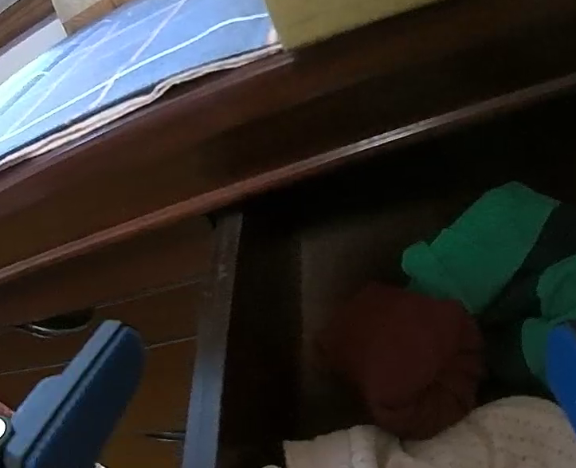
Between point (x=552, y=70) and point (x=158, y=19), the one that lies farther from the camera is point (x=158, y=19).
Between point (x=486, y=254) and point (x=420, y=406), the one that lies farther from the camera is point (x=486, y=254).
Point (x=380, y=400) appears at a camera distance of 16.1 cm.
